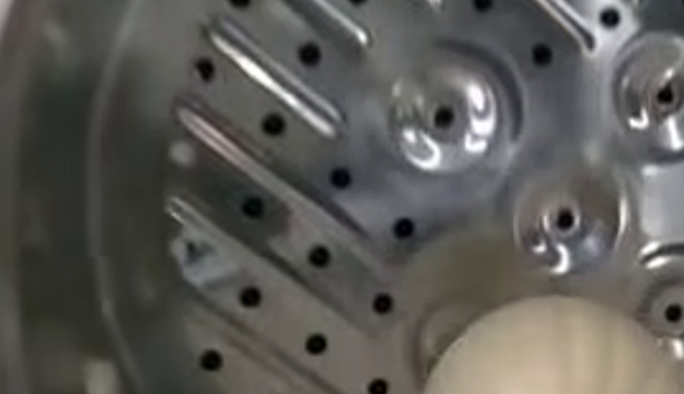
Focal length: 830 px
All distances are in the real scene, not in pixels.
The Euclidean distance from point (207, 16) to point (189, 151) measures 3.8 centimetres.
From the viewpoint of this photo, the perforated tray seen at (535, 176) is 25.2 centimetres away.
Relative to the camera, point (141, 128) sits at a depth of 24.6 centimetres.
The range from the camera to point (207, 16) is 24.8 centimetres.
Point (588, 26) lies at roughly 24.7 centimetres from the camera.
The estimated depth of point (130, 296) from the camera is 24.7 centimetres.
